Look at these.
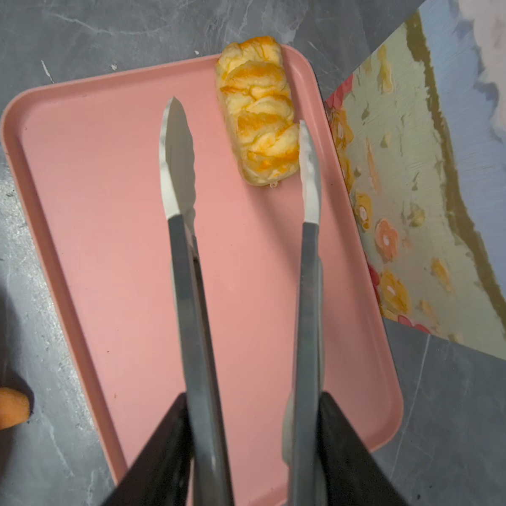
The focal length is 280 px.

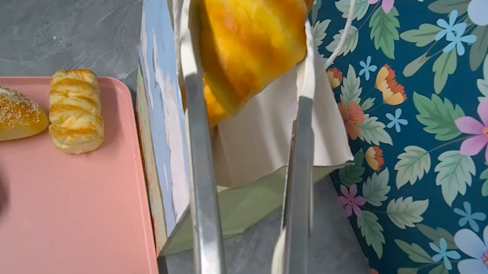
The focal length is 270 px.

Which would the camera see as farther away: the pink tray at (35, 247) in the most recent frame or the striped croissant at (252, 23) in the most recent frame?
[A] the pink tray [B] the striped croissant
A
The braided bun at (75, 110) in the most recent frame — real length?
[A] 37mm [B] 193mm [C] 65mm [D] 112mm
D
